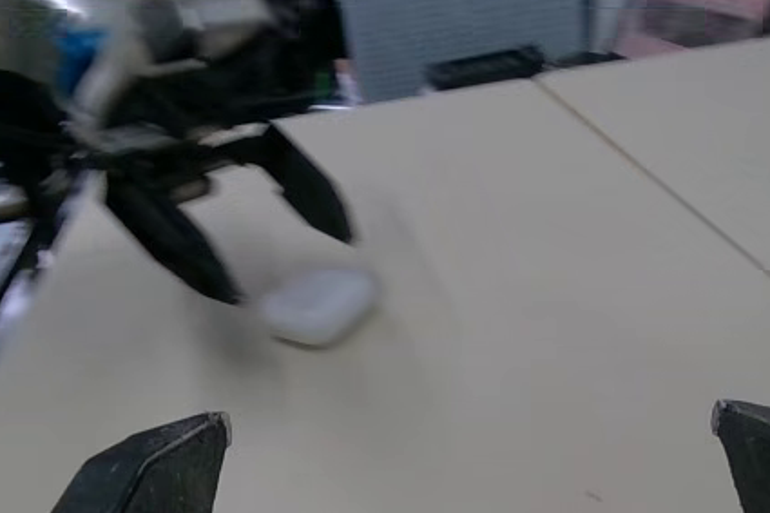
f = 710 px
How wide is the case where the fingers would close on it? -> 6.1 centimeters.
